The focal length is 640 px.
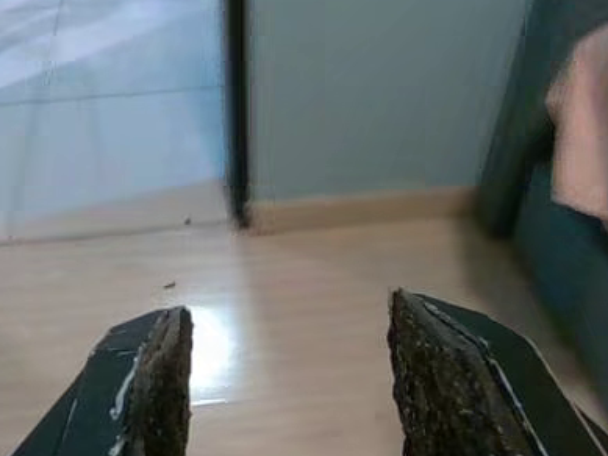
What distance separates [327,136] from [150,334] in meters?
0.961

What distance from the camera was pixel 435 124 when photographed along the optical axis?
3.464 ft

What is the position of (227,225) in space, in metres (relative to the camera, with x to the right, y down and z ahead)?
(-0.141, -0.003, 1.154)

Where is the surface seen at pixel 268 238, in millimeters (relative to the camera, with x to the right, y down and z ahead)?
(-66, 19, 1141)

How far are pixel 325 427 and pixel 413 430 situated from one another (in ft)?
2.656

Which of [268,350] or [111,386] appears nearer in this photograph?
[111,386]

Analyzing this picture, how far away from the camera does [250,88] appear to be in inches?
37.27

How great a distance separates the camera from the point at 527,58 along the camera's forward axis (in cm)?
100.1

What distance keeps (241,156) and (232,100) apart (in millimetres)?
100

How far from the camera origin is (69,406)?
7.1 cm

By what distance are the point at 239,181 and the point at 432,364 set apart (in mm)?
1002

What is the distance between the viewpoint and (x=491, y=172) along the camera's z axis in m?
1.143

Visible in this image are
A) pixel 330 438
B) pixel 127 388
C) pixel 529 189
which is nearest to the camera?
pixel 127 388

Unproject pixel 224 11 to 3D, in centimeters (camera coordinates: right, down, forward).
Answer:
(-11.4, -30.4, 90.5)

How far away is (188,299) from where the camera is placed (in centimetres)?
101.0

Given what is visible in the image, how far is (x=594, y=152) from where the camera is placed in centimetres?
73.3

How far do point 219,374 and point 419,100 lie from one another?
515 mm

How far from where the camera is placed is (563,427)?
67mm

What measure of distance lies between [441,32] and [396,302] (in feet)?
2.960

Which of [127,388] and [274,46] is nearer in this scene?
[127,388]

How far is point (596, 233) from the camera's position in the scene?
0.919 m

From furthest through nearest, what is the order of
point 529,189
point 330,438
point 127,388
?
point 529,189
point 330,438
point 127,388

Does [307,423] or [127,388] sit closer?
[127,388]
